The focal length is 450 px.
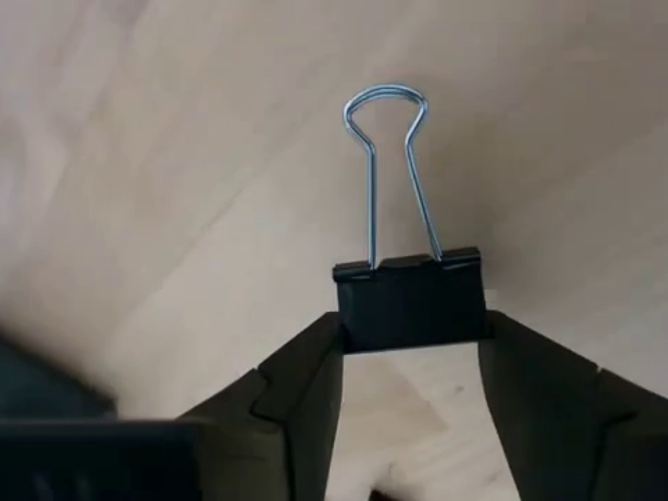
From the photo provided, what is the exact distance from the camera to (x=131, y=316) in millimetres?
180

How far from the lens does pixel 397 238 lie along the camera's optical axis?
112mm

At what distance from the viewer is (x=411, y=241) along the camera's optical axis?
0.111 m

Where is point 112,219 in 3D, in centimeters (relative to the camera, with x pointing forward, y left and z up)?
(15.6, 7.4, 1.1)

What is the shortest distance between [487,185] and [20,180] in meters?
0.162

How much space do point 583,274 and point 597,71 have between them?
4.3cm

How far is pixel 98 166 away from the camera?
146 millimetres

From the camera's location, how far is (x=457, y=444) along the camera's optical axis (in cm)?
13.9

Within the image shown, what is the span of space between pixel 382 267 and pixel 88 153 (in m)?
0.104

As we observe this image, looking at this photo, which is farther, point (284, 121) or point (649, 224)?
point (284, 121)

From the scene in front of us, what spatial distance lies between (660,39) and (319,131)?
0.068 meters

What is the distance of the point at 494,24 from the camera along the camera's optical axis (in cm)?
8.1

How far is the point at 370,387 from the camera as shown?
0.469 ft

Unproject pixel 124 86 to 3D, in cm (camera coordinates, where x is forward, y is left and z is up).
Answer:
(12.6, 5.7, 4.4)

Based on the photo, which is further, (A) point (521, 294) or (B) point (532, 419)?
(A) point (521, 294)

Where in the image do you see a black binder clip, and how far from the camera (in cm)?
[411,299], 9.9 cm

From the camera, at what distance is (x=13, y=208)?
0.585ft

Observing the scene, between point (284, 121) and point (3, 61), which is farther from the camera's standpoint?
point (3, 61)
